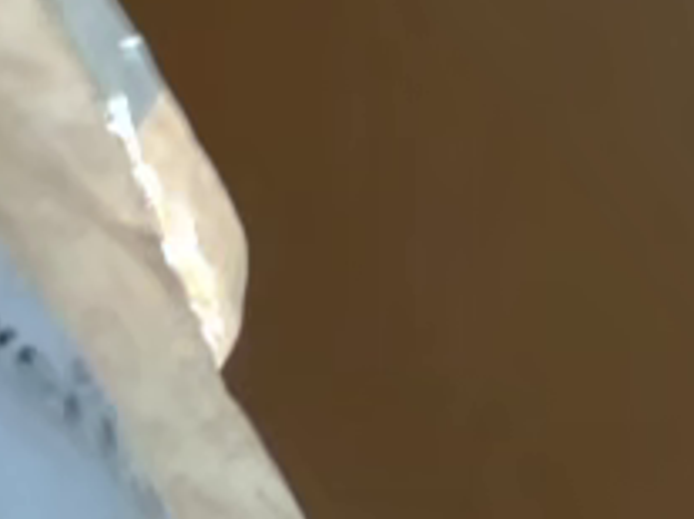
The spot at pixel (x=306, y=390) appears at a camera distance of 627mm.
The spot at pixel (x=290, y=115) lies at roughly 554mm from the camera.
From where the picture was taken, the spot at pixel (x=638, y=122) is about 529mm away.
